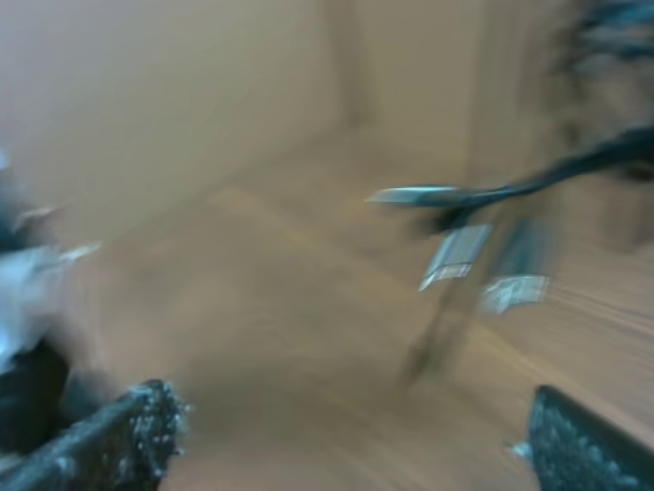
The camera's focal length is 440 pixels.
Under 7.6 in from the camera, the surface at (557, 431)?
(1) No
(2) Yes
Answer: (2)
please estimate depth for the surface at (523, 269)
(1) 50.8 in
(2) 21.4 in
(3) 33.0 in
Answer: (2)
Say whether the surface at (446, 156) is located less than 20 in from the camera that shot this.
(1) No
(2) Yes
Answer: (1)
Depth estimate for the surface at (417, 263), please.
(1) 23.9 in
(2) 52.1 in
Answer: (1)
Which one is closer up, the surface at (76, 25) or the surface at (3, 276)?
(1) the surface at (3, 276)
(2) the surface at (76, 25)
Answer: (1)
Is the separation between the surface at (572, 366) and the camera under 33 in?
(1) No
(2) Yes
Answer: (2)
